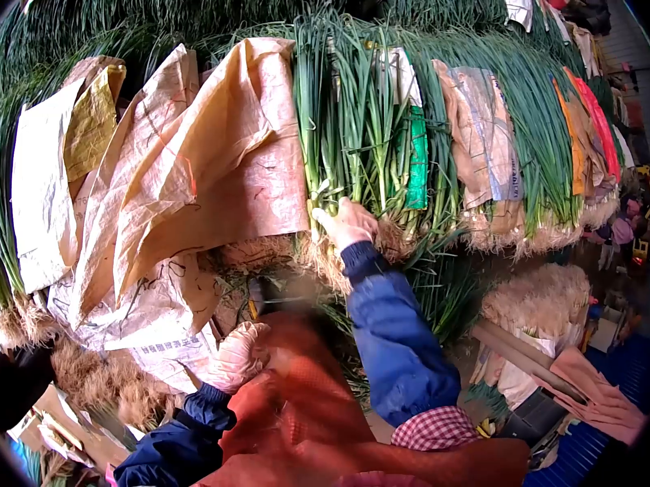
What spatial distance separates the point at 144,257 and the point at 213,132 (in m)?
0.280

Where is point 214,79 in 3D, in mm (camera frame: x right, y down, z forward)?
(-226, -332, 390)

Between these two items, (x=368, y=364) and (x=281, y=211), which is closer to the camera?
(x=368, y=364)

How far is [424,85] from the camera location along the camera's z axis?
1.790ft

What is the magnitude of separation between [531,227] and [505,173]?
0.239 m

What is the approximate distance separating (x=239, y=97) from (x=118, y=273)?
0.428 m

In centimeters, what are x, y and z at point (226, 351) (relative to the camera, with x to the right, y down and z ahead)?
(-15.4, 17.4, 34.8)

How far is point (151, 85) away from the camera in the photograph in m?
0.356

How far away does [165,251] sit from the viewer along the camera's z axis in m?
0.417

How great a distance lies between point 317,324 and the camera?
93.8 cm

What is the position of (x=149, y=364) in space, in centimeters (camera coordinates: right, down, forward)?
(-91.1, 65.4, 95.4)

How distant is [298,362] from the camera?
0.592 metres

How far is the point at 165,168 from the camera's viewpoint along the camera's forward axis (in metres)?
0.355

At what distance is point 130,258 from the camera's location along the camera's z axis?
0.924 ft

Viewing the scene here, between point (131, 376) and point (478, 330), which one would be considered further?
point (478, 330)

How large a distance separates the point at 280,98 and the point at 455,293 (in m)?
0.954

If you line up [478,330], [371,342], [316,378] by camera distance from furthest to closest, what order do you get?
1. [478,330]
2. [316,378]
3. [371,342]

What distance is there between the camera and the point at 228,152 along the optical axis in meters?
0.477

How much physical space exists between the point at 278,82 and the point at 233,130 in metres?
0.153

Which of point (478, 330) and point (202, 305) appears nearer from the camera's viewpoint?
point (202, 305)

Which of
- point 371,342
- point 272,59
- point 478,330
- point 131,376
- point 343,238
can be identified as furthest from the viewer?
point 478,330

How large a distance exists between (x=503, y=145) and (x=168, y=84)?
0.935 metres

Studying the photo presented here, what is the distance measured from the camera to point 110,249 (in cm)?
29.1
